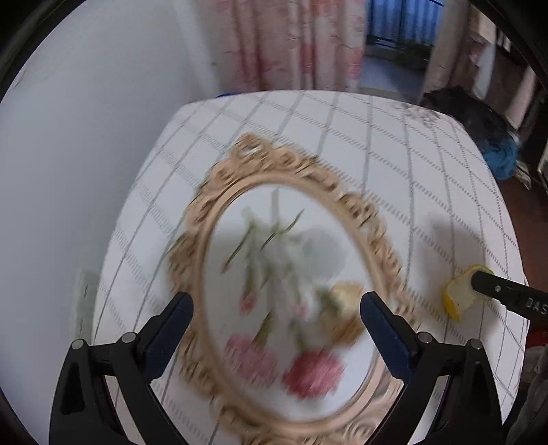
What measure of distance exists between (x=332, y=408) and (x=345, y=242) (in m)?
0.14

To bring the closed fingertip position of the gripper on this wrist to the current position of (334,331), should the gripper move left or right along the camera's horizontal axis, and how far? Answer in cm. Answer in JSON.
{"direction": "right", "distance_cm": 4.6}

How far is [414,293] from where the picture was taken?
149mm

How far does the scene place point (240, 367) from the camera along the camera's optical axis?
0.14 m

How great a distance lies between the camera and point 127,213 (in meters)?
0.22

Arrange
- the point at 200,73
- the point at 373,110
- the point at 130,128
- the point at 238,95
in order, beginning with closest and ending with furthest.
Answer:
the point at 373,110 < the point at 238,95 < the point at 130,128 < the point at 200,73

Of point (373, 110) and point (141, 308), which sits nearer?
point (141, 308)

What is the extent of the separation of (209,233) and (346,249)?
0.411 ft

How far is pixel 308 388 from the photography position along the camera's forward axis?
0.420 ft

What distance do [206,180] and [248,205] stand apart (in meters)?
0.06

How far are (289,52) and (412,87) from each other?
4.249 ft

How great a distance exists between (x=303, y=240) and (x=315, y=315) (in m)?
0.06

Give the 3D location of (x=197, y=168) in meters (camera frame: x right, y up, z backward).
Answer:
(-0.094, 0.077, -0.234)

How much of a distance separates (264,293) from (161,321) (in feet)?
0.32

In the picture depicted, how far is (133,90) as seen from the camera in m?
0.44

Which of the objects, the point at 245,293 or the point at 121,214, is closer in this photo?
the point at 245,293

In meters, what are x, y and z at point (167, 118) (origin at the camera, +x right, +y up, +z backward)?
(-0.423, 0.447, -0.656)

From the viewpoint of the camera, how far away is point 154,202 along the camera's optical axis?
0.22m

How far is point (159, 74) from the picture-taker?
53.4cm

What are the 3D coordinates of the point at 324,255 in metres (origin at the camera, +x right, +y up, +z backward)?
(0.041, -0.019, -0.174)

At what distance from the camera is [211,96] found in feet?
3.12

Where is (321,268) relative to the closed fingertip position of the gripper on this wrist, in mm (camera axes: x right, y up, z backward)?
(38, 5, -39)

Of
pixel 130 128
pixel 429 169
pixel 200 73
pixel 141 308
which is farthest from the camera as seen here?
pixel 200 73

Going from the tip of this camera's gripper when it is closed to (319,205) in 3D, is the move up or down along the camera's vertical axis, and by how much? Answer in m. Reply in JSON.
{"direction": "up", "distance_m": 0.061}

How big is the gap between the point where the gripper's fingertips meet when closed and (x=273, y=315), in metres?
0.04

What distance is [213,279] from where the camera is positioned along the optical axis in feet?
0.57
